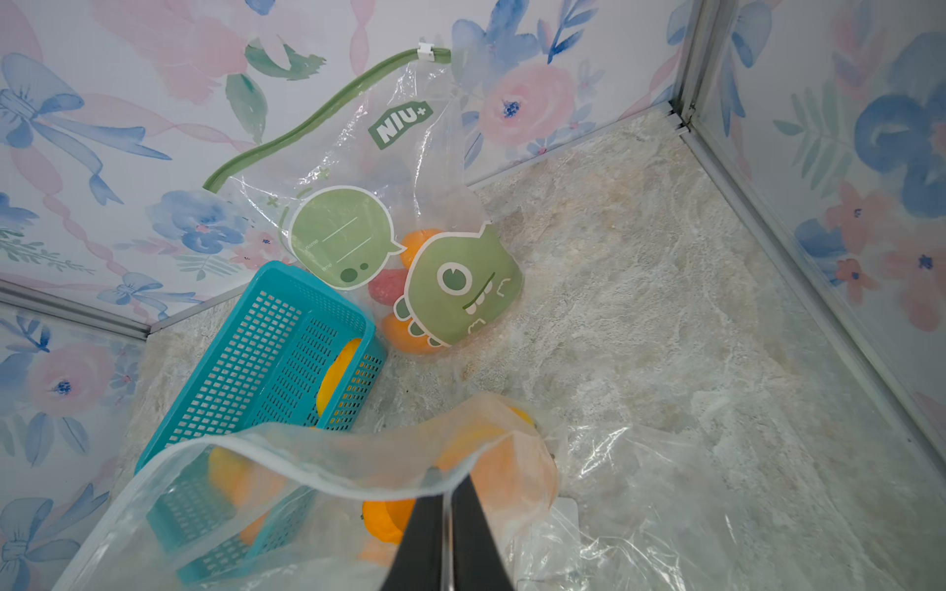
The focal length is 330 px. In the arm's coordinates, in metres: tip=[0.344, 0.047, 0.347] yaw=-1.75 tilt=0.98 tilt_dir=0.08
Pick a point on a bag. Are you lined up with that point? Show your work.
Bag: pixel (376, 214)
Going straight down, the gripper lands at: (556, 478)
Offset right in the picture ~ -0.152 m
Offset up in the picture ~ 0.249 m
Picture right, in the arm's axes = (cos(yaw), sin(yaw)) = (cos(-1.75), sin(-1.75)) = (-0.178, -0.984)
Picture up, in the arm's axes = (-sin(yaw), cos(yaw)) = (0.984, -0.178)
Move = offset right * picture right + offset up * picture up = -0.152 * (-0.178, -0.984) + 0.249 * (0.984, -0.178) = (0.272, 0.105) m
Goal = tip + move = (0.344, 0.047) + (0.272, 0.105) = (0.616, 0.152) m
Distance to move = sqrt(0.272**2 + 0.105**2) = 0.292 m
Lined up (within 0.02 m)? 0.292 >= 0.02, so no
